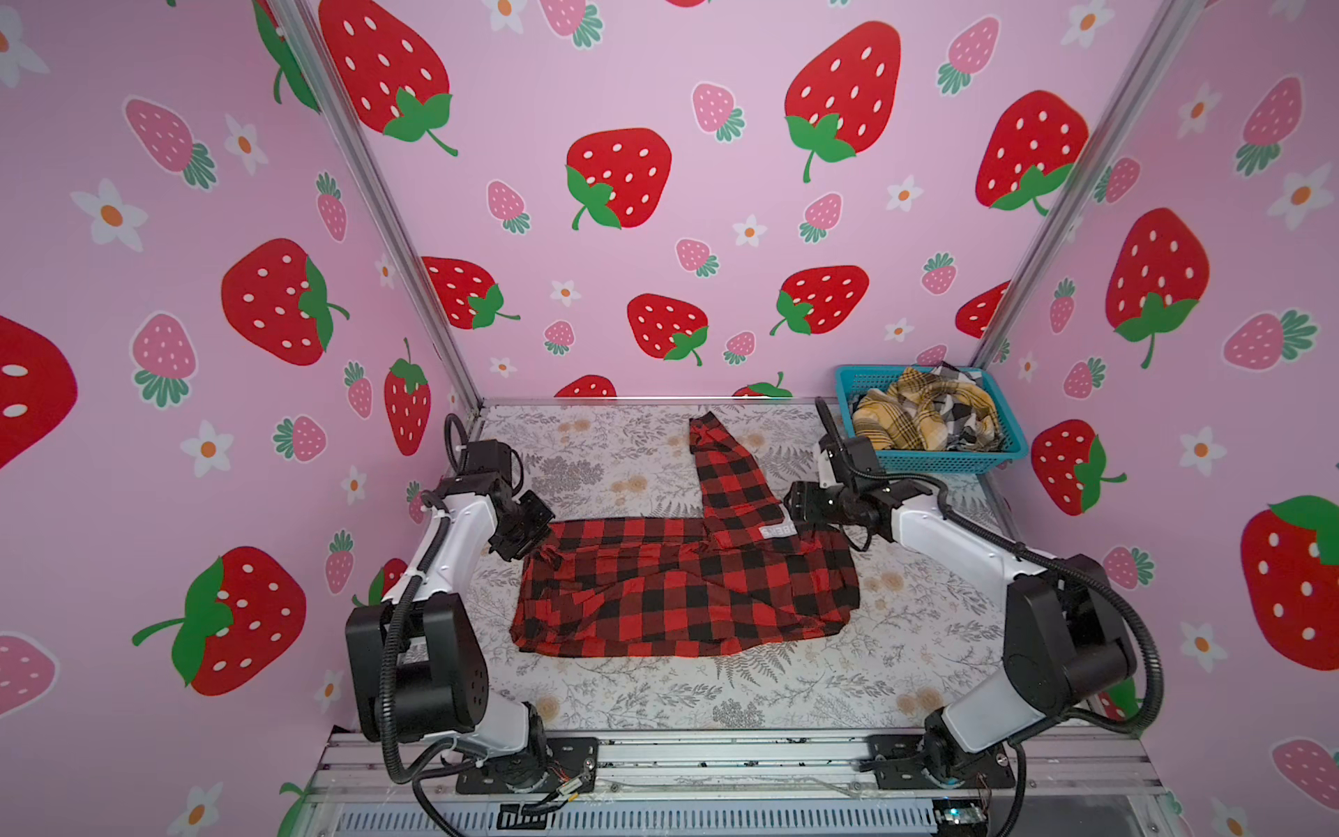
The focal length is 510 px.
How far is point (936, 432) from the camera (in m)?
1.040
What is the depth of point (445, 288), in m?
1.024
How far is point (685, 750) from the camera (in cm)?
77.9
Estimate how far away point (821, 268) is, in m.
0.986
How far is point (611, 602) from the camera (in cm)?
89.8
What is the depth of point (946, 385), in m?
1.102
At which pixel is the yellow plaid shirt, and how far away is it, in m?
(920, 412), 1.077 m
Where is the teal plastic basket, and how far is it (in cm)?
(936, 418), 106.9 cm
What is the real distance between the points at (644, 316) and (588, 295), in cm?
12.2
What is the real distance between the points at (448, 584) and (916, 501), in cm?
54.4
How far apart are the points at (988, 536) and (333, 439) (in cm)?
89.8
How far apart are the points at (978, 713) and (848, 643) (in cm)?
28.2
